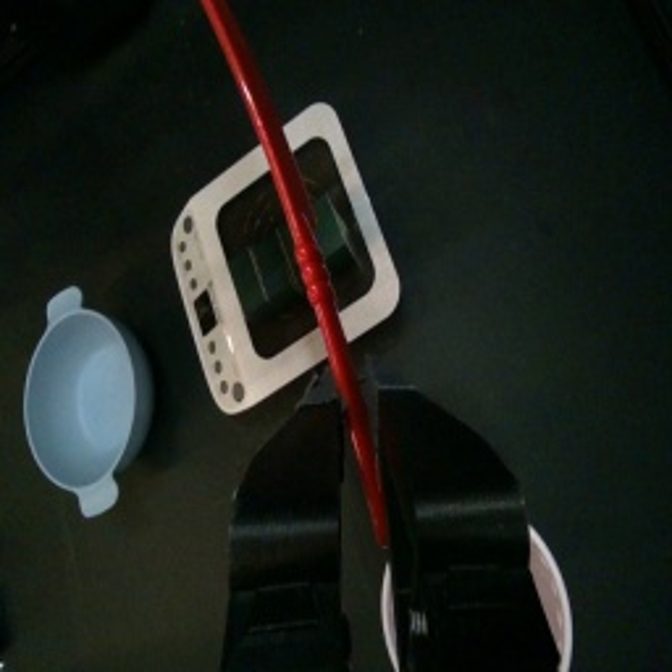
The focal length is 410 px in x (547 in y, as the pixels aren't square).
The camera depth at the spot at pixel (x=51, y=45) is 48 cm.
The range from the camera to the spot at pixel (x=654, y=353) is 30 cm.
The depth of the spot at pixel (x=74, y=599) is 38 cm.
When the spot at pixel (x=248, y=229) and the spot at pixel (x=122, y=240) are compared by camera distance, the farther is the spot at pixel (x=122, y=240).
